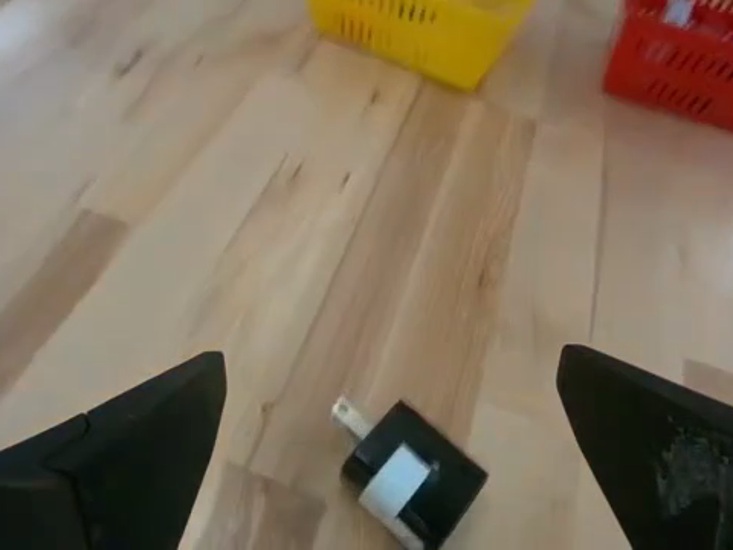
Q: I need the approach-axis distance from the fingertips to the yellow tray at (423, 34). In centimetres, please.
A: Roughly 24.8 centimetres
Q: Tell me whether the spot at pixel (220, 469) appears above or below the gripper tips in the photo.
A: Below
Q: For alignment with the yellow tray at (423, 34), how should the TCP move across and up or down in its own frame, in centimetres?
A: 3.4 centimetres right / 9.5 centimetres up
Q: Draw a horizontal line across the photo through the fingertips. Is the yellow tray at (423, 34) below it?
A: No
